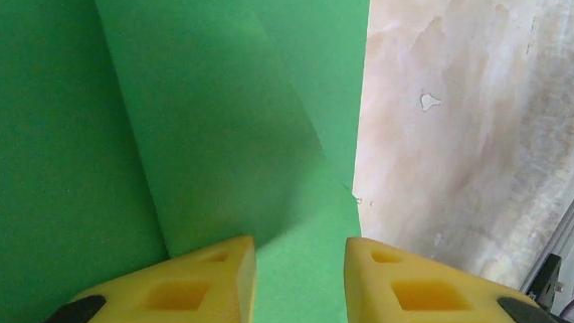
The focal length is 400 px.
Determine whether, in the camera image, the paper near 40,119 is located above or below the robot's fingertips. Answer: Above.
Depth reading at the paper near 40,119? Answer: Roughly 59 millimetres.
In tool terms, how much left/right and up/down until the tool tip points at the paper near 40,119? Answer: Left 39 millimetres; up 45 millimetres.
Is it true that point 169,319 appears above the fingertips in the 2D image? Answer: No.
